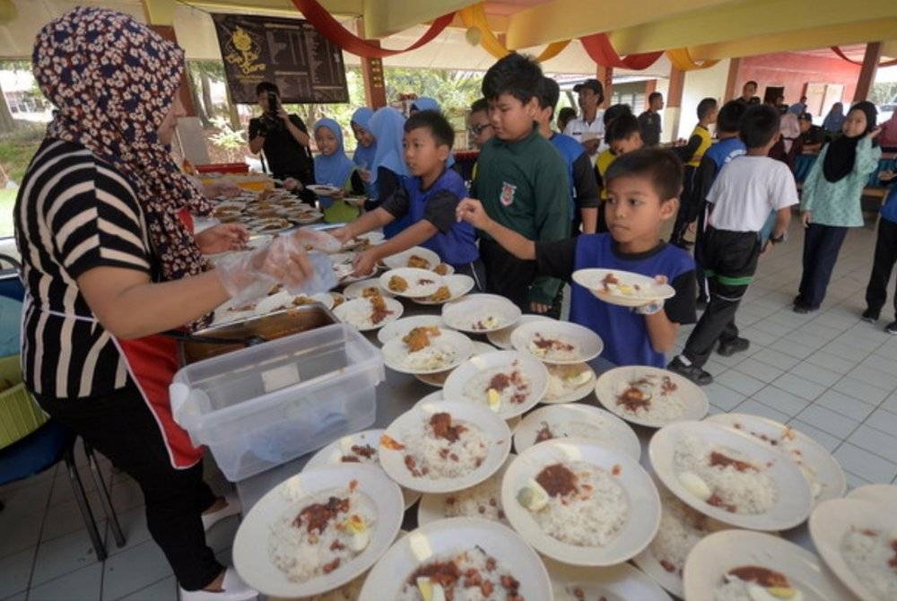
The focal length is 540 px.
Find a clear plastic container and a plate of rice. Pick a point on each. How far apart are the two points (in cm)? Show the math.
Clear plastic container: pixel (278, 397), depth ~ 88.0 cm
Plate of rice: pixel (729, 475), depth ~ 80.7 cm
Offset in the image plane ~ 70.8 cm
Depth offset = 88.0 - 80.7 = 7.3 cm
Distance = sqrt(offset in the image plane**2 + depth offset**2) = sqrt(70.8**2 + 7.3**2) = 71.2 cm
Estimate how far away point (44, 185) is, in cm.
85.4
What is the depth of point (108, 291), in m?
0.822
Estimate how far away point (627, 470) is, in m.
0.816
